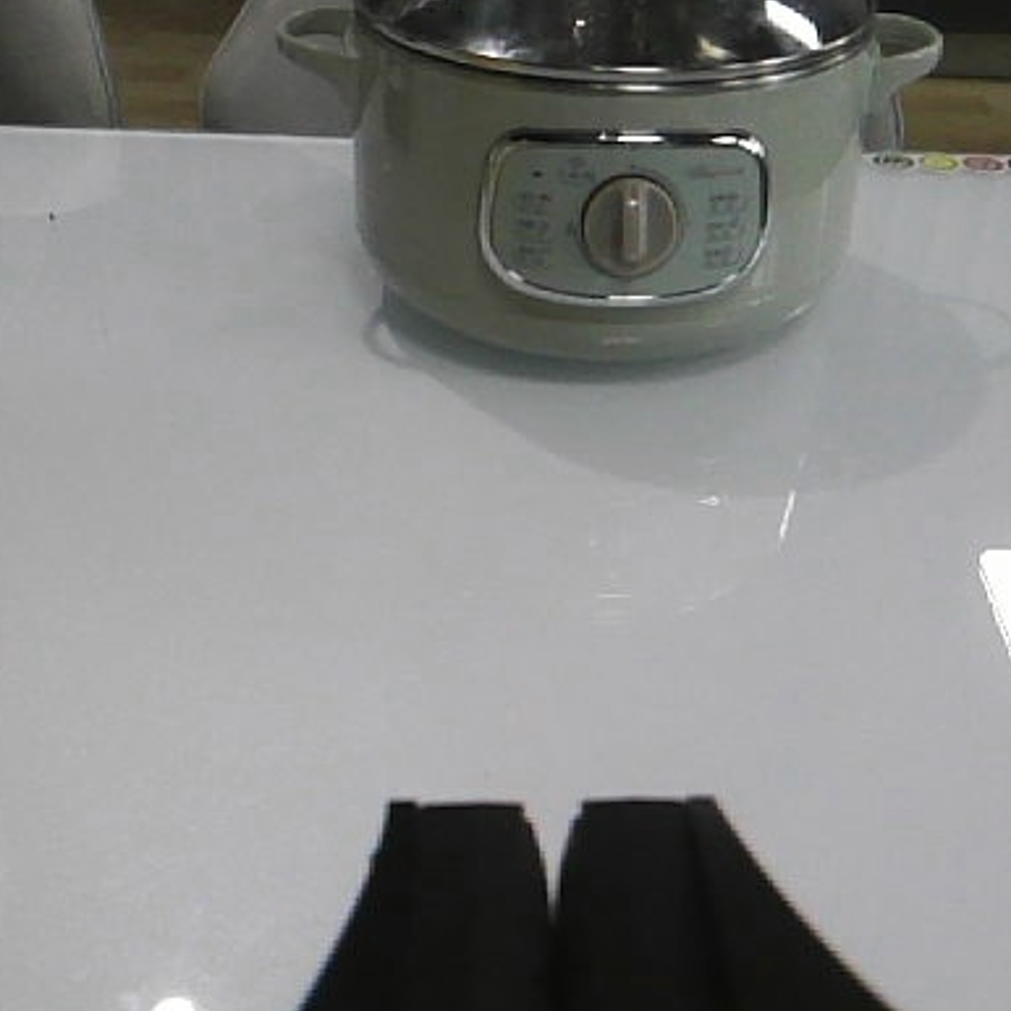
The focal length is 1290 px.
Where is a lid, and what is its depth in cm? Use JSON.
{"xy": [614, 17], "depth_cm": 64.7}
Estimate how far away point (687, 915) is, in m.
0.101
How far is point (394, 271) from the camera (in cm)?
60.4
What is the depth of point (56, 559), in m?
0.488
